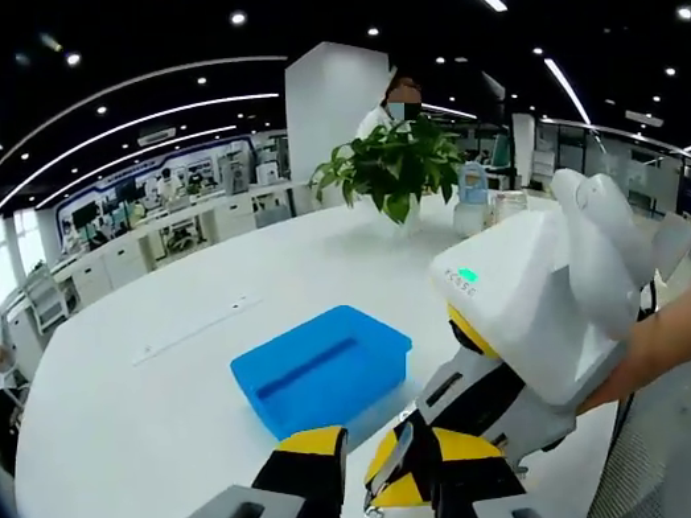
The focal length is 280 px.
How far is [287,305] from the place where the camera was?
482 millimetres

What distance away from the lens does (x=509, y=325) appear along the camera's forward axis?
0.066 m

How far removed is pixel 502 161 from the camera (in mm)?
1621

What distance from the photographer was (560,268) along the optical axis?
0.063 meters

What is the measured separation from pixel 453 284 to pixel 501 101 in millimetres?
2232

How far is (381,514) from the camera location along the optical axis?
0.148m

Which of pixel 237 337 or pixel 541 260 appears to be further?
pixel 237 337

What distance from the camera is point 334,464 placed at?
0.071 meters

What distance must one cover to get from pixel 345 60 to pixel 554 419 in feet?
11.157

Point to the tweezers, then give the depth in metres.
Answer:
[390, 471], 0.126 metres

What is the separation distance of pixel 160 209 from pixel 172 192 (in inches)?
17.91

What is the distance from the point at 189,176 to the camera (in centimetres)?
428.8

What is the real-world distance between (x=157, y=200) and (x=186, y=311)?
4.666m

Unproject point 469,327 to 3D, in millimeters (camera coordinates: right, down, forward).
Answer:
(41, 22, 83)

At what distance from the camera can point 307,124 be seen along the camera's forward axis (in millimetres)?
2995

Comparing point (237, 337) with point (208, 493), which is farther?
point (237, 337)

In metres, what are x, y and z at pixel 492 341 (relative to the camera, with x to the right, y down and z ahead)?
(0.042, 0.024, 0.070)

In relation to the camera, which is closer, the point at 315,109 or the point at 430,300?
the point at 430,300
